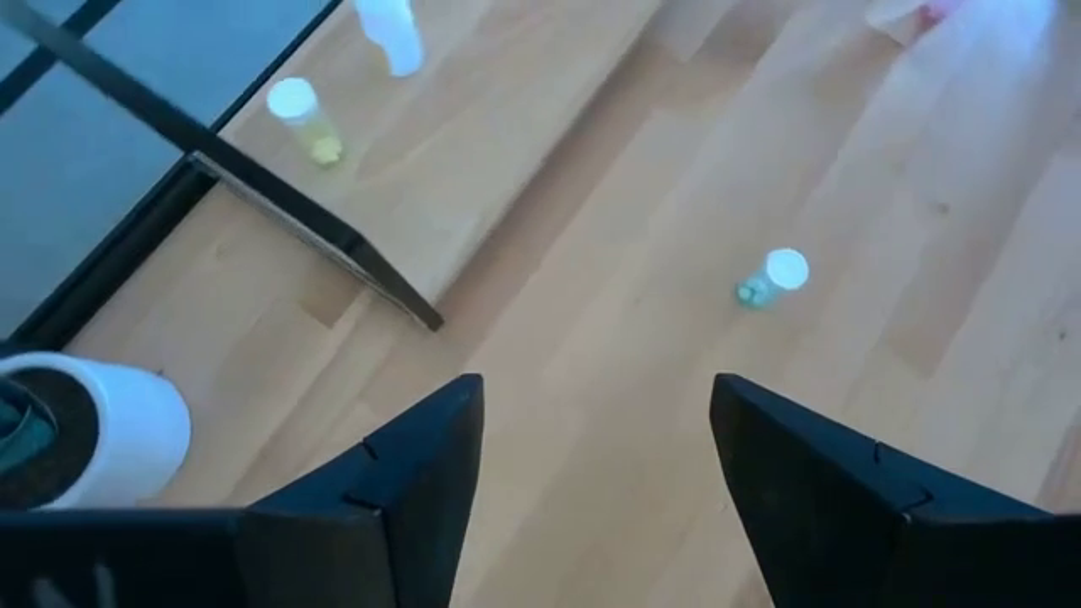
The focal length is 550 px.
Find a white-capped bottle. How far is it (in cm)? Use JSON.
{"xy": [291, 98], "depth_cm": 31.9}
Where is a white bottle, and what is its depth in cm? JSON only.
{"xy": [392, 31], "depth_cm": 35.4}
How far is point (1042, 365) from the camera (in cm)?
39.8
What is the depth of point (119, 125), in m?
1.254
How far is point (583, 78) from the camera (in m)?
0.394
